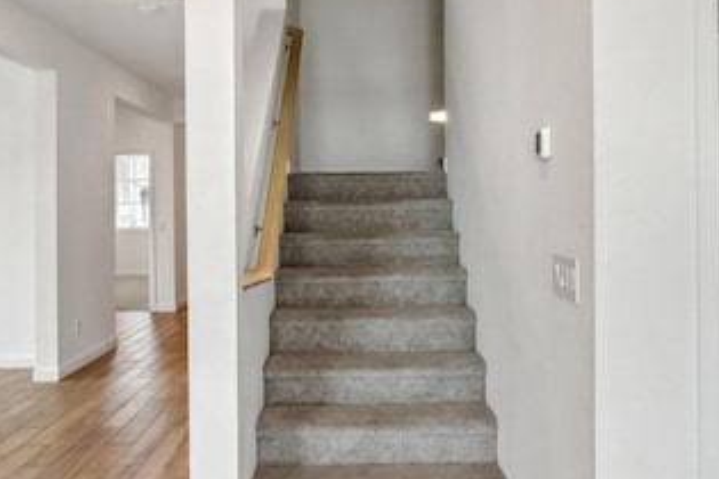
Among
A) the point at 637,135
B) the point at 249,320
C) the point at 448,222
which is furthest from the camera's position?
the point at 448,222

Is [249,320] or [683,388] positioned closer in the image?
[683,388]

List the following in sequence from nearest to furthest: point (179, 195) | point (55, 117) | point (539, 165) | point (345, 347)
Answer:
point (539, 165) → point (345, 347) → point (55, 117) → point (179, 195)

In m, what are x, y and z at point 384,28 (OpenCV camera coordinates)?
(0.20, -1.67, 5.25)

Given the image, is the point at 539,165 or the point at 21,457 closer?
the point at 539,165

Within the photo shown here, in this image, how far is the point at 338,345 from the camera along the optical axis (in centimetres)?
329

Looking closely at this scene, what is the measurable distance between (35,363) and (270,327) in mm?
2963

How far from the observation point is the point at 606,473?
1.74 meters

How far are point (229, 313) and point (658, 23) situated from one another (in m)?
1.58

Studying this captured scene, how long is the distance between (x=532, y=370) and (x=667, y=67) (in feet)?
3.47

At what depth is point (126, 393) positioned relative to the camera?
4731mm

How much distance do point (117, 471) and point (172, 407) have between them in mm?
1043

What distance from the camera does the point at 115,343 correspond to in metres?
6.30

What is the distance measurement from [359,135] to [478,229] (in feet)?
7.78

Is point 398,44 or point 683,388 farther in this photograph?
point 398,44

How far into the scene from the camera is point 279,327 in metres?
3.26

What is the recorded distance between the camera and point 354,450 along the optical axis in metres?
2.81

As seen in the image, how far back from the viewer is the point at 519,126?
2350 millimetres

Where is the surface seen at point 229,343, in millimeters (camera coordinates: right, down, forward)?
(-448, 353, 2342)

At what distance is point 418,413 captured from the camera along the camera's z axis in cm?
292

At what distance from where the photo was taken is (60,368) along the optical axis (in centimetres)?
513

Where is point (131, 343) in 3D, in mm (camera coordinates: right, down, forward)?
(-2179, 979, 6500)

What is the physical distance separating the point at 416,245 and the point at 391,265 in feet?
0.59
